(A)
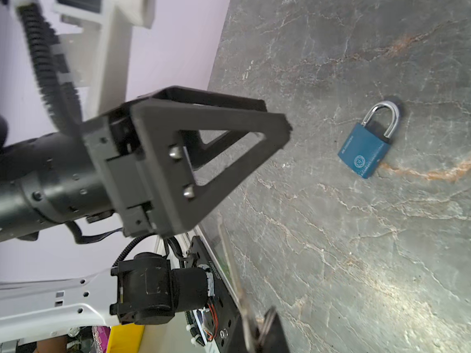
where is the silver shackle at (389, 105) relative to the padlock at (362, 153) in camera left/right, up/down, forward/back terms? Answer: right by 21 millimeters; up by 39 millimeters; back by 6 millimeters
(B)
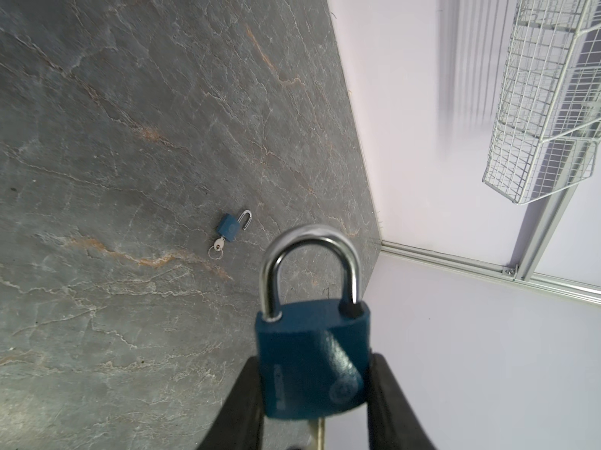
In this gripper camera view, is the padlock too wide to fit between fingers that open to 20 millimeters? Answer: yes
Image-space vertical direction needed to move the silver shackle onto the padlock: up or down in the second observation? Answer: down
